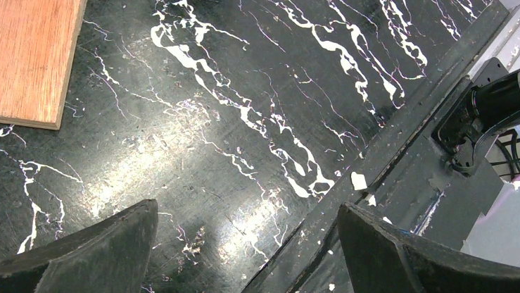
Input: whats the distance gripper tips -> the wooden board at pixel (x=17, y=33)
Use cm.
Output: about 21.0 cm
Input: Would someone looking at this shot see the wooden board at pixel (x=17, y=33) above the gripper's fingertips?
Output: yes
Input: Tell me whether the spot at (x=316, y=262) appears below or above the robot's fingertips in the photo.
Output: below
